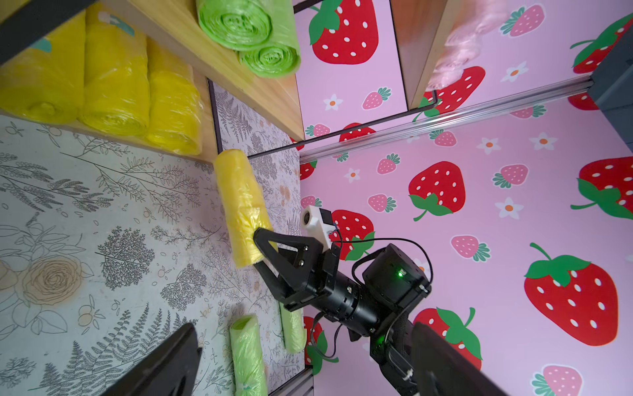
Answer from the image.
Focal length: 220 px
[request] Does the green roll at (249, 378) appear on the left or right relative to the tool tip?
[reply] Left
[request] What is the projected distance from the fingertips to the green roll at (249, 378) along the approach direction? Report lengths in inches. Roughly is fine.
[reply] 5 in
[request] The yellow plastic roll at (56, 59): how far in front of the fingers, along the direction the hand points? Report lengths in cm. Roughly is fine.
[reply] 14 cm
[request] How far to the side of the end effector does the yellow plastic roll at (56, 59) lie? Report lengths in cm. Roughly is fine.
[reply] Left: 19 cm
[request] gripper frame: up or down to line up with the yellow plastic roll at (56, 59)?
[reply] Up
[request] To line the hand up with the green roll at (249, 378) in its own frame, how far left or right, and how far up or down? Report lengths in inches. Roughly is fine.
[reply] Left: 4 in and down: 12 in
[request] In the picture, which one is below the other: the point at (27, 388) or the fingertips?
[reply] The point at (27, 388)
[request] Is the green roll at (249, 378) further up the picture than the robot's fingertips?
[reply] No
